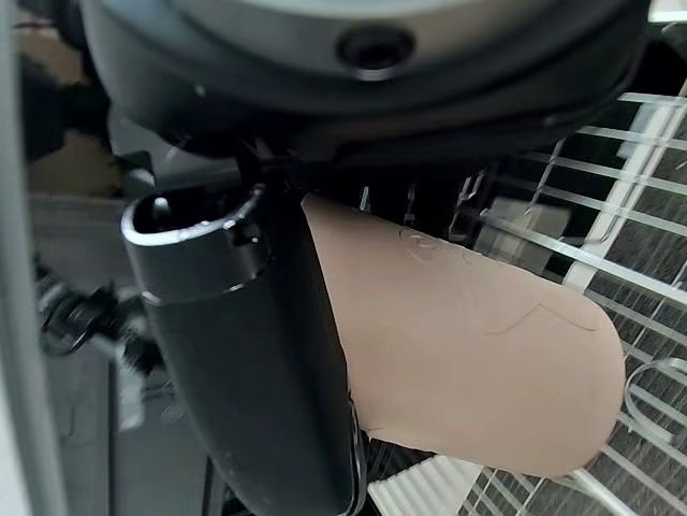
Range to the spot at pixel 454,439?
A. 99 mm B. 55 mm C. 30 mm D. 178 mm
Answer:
A. 99 mm
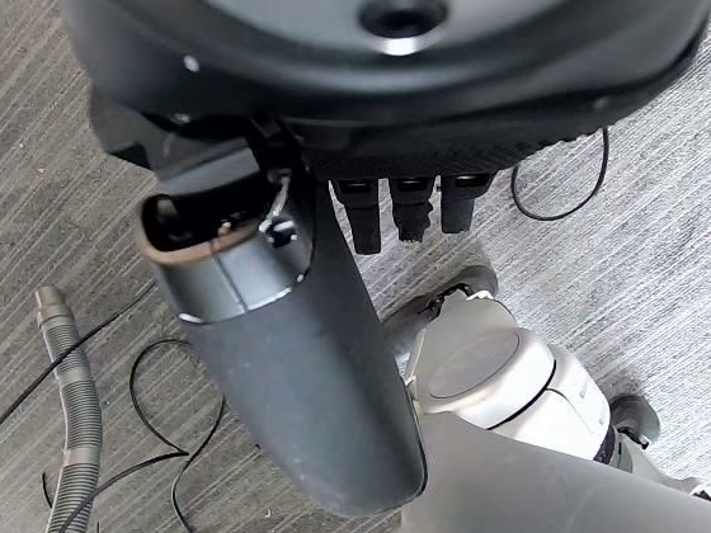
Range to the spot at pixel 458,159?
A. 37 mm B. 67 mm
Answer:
B. 67 mm
